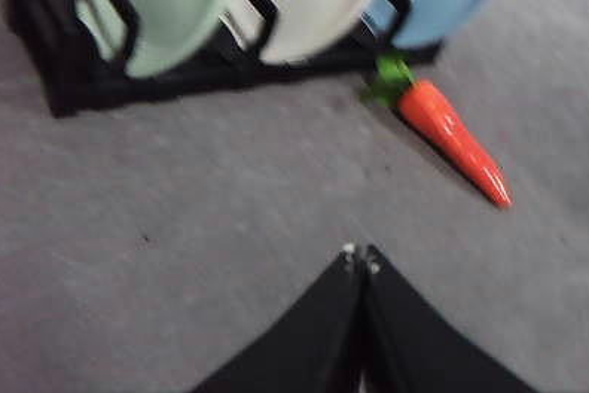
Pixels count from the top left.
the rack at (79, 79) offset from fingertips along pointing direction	14 in
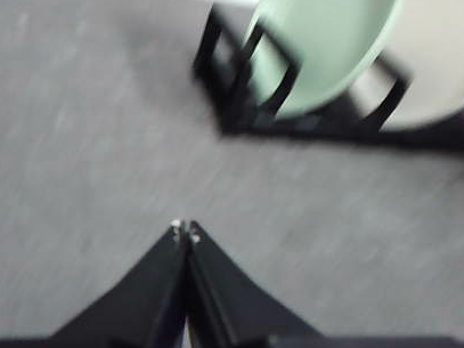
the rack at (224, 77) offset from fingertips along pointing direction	14 in
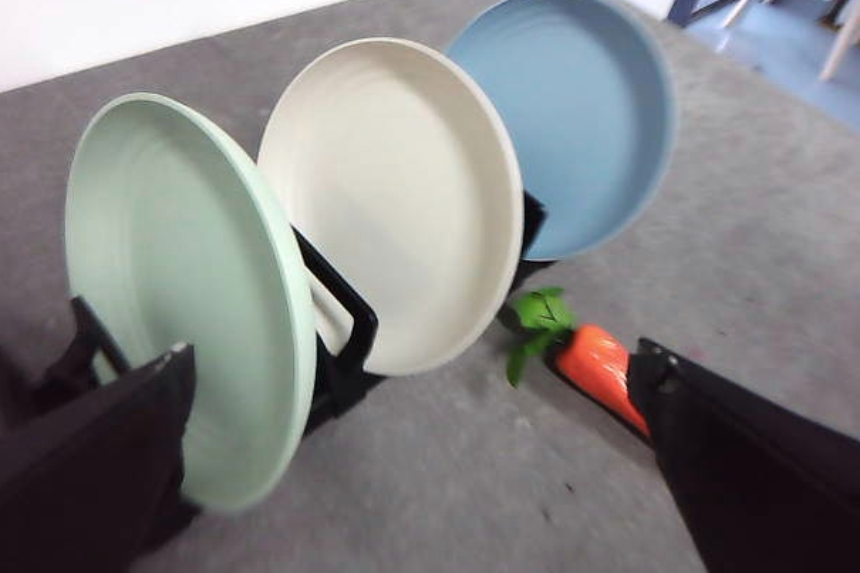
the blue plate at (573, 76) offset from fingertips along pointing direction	15 in
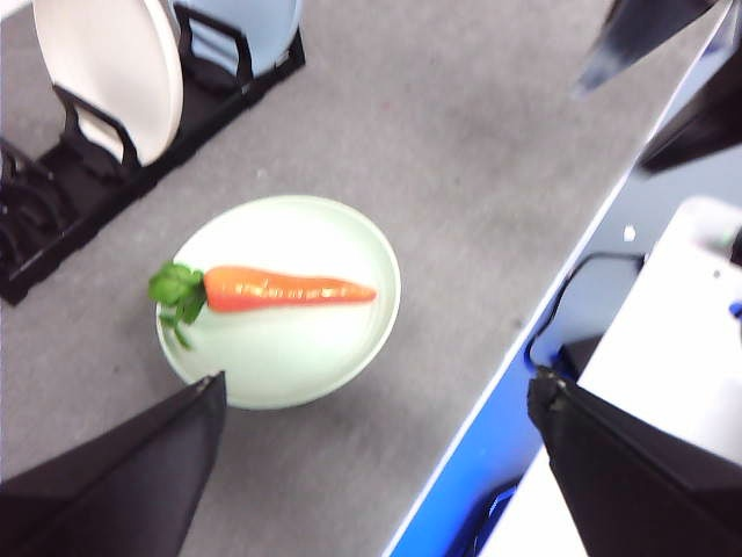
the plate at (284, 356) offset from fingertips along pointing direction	10 in
